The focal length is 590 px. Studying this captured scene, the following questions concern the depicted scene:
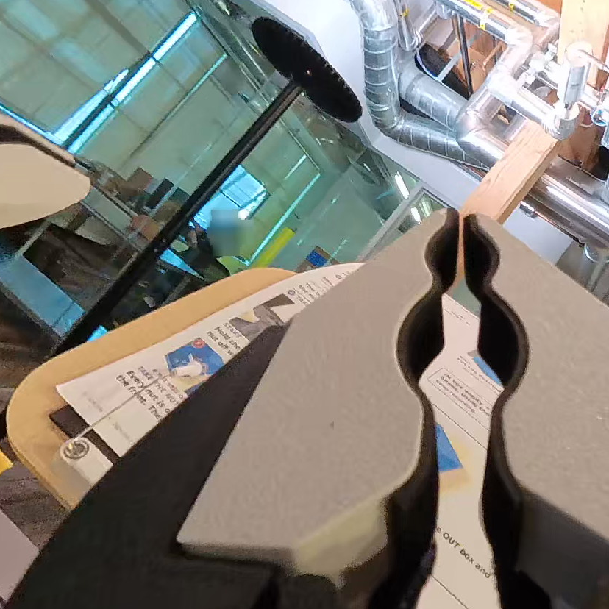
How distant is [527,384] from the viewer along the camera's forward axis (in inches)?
3.15

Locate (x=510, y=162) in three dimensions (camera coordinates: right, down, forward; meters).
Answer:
(1.012, -0.688, 2.692)

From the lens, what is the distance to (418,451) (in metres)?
0.074

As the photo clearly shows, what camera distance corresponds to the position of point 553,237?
149.80 inches

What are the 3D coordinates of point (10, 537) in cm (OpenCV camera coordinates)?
(-22.8, 19.4, 59.4)

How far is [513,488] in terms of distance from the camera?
0.067 meters

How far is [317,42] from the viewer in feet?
10.849

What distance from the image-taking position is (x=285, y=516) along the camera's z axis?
7.1 cm

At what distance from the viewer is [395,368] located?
0.087 metres

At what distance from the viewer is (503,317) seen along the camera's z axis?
9.5 centimetres

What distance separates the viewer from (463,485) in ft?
1.311

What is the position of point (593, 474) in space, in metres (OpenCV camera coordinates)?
(0.035, 0.021, 0.066)
